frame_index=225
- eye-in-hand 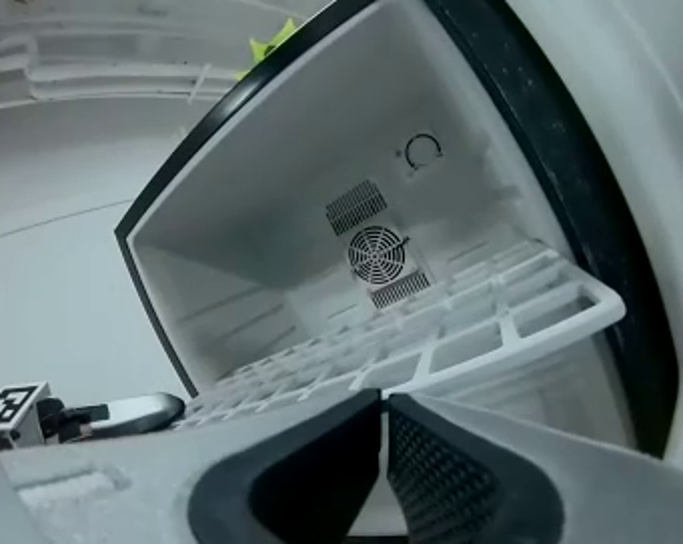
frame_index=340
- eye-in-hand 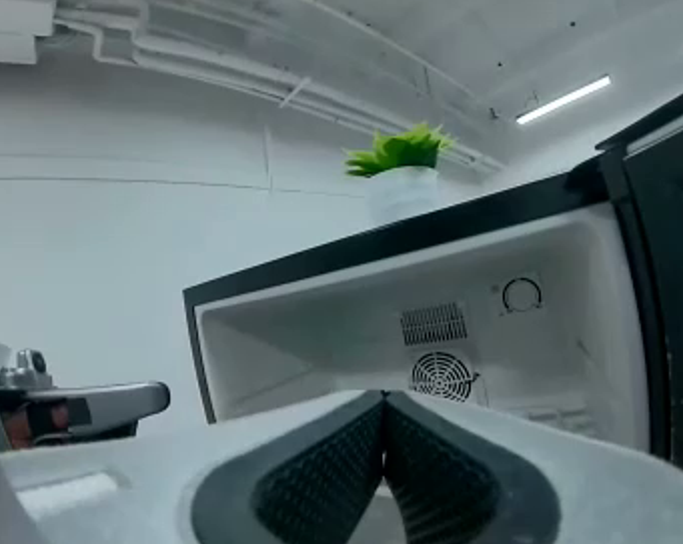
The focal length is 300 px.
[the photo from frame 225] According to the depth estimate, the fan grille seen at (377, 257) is forty-one centimetres from the camera.
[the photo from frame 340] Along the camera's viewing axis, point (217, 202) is two hundred eighteen centimetres out.
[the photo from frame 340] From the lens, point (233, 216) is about two hundred twenty-three centimetres away.
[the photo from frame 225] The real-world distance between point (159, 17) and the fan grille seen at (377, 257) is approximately two hundred seventy-eight centimetres.
